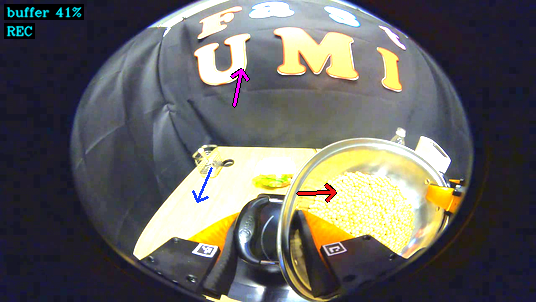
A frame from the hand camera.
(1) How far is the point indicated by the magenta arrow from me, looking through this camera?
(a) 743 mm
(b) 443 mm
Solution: b
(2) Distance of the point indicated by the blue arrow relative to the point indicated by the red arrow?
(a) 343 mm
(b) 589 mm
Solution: a
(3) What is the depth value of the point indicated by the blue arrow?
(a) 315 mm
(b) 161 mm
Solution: a
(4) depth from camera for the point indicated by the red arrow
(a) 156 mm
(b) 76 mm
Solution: a
